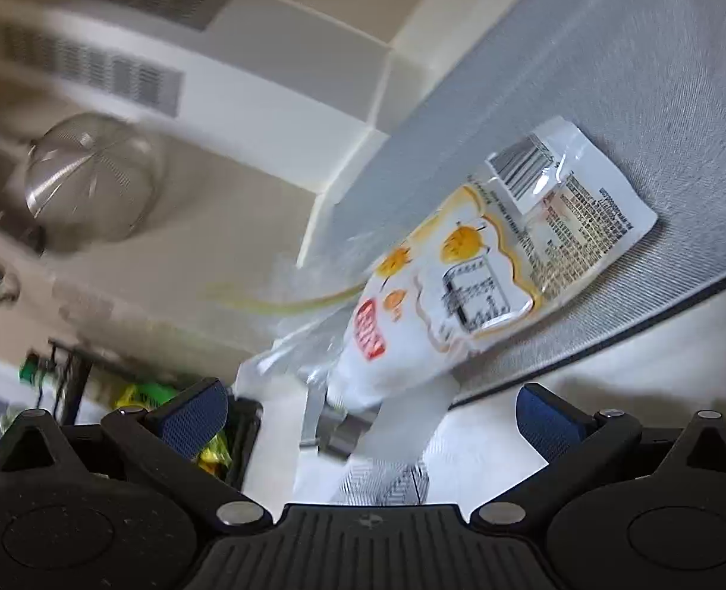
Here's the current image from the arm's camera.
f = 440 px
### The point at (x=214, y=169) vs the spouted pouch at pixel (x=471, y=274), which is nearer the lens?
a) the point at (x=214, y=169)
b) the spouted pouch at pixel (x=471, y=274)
b) the spouted pouch at pixel (x=471, y=274)

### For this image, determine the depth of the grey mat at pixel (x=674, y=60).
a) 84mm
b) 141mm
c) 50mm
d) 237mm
b) 141mm

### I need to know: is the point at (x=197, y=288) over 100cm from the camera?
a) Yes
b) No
b) No

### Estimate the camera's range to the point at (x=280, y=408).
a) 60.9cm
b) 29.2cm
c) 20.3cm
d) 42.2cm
a) 60.9cm

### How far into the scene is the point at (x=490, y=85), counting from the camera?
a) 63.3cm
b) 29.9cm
b) 29.9cm

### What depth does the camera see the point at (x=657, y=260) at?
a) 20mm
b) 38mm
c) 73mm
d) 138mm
d) 138mm

